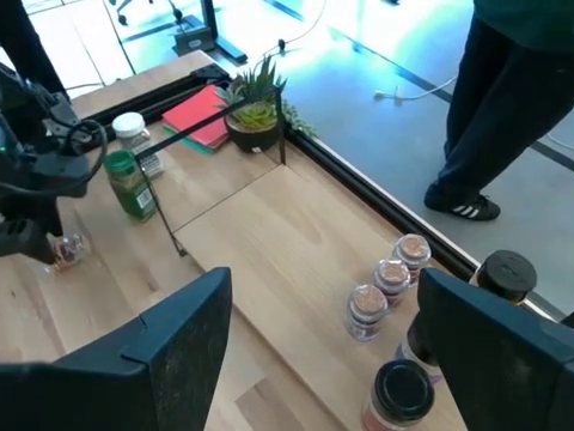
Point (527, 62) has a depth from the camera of 38.5 inches.
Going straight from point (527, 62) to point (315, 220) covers 32.9 inches.
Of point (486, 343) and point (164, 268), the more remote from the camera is point (164, 268).
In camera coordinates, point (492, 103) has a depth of 44.7 inches.
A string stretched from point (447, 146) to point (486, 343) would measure 65.7 inches.
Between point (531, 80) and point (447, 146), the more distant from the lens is point (447, 146).
